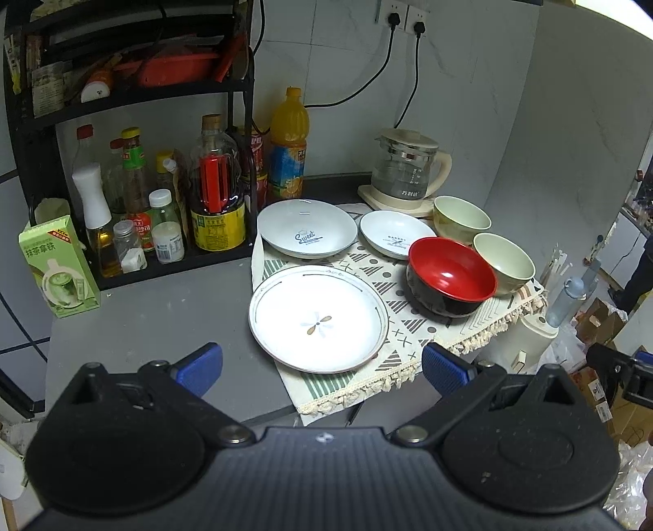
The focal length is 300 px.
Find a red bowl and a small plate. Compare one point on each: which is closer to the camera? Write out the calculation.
Red bowl: at (447, 266), depth ~ 53.8 cm
Small plate: at (320, 320), depth ~ 44.8 cm
Comparison: 44.8 < 53.8
Closer: small plate
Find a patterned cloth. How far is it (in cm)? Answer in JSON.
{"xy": [316, 395], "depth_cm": 36.0}
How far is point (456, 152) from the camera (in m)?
0.949
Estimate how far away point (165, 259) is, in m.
0.487
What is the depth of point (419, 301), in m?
0.514
